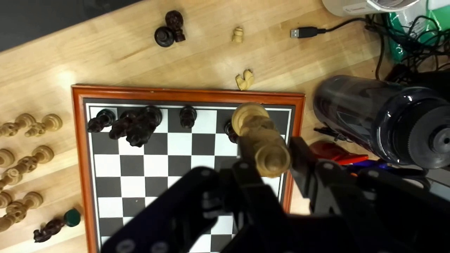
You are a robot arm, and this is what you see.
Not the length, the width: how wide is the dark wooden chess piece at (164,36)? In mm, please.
28 millimeters
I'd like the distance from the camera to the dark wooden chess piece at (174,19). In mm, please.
382 millimeters
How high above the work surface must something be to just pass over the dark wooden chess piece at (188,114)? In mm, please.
80 millimeters
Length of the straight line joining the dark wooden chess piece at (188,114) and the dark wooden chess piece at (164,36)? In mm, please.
120 millimeters
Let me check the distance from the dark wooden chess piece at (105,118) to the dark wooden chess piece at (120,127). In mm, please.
60 millimeters
